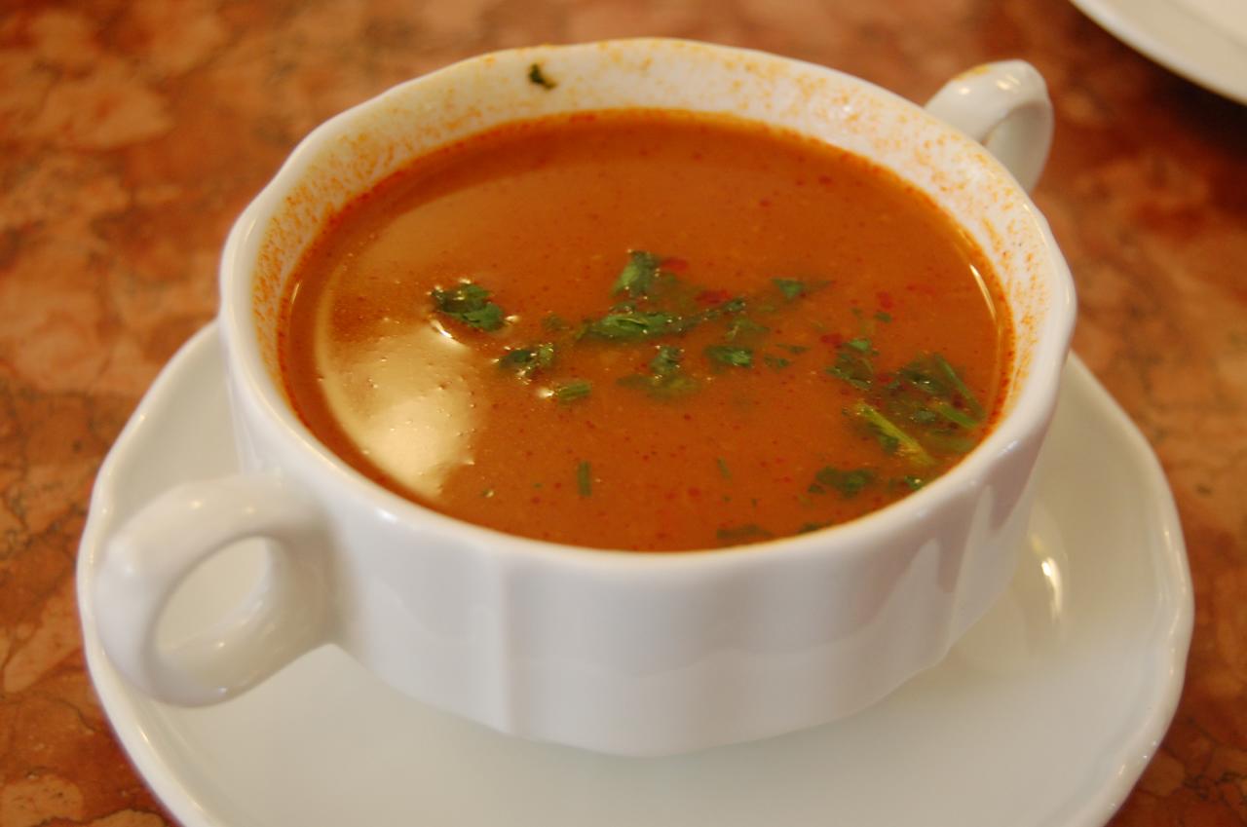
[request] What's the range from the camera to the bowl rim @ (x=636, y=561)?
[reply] About 10.4in
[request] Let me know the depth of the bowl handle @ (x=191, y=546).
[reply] About 10.4in
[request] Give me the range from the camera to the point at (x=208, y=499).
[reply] About 10.5in
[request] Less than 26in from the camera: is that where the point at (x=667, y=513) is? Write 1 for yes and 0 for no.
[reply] 1
